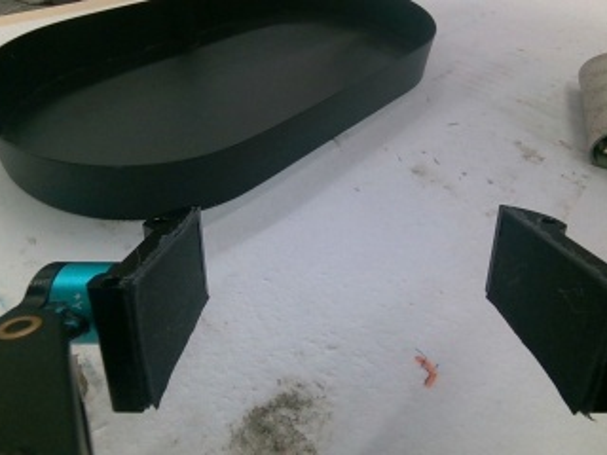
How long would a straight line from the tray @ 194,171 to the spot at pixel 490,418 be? Straight-line distance, the tray @ 194,171 to the spot at pixel 490,418: 14.3 cm.
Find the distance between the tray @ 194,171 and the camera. The camera is separated from the tray @ 194,171 by 17.4 cm.
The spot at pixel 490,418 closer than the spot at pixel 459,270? Yes
